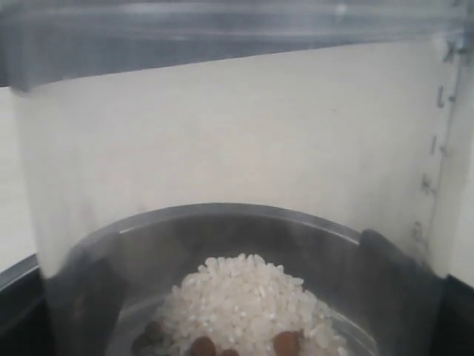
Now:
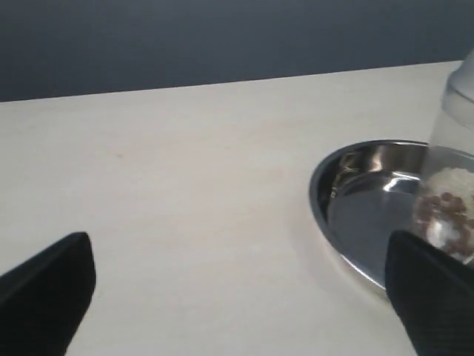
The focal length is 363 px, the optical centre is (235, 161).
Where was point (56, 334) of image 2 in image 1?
on the gripper
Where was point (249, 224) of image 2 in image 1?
out of view
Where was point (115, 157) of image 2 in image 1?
out of view
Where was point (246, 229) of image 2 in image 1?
out of view
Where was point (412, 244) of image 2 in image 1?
on the gripper
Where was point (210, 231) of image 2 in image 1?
out of view
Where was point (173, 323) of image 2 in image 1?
out of view
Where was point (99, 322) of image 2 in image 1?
out of view
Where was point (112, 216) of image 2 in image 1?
out of view
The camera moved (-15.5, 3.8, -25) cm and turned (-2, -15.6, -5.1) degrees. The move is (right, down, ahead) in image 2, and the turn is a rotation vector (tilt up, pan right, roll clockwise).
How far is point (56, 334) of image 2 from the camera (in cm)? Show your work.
Same point in image 1: it moves with the camera, so can't triangulate
Estimated depth ≈ 9.8 cm
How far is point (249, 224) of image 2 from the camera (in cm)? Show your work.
Same point in image 1: out of view, so can't triangulate
Estimated depth ≈ 36.5 cm
